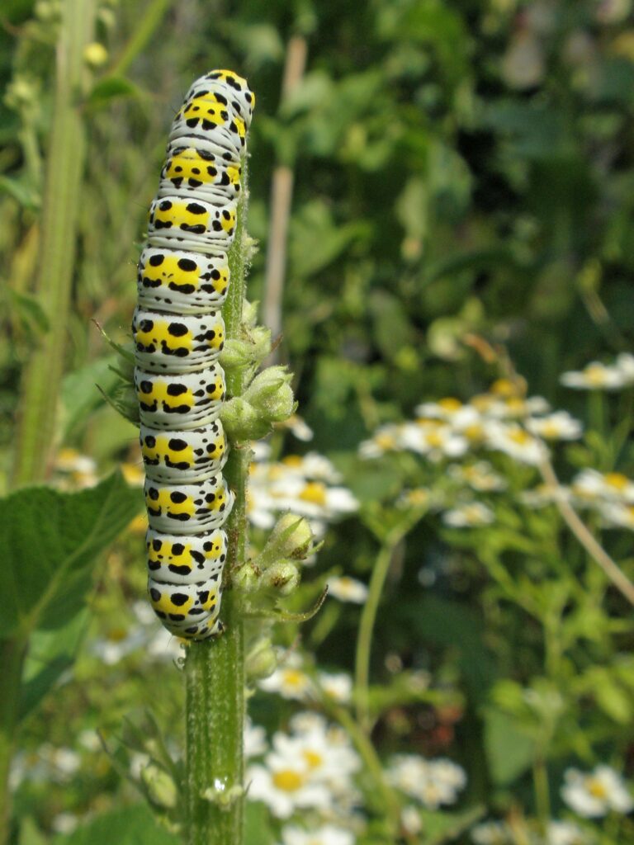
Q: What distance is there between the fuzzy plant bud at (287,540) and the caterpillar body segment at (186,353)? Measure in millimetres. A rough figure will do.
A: 18
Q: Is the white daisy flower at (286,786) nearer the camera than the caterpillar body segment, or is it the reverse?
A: caterpillar body segment
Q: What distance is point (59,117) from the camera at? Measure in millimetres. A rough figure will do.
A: 147
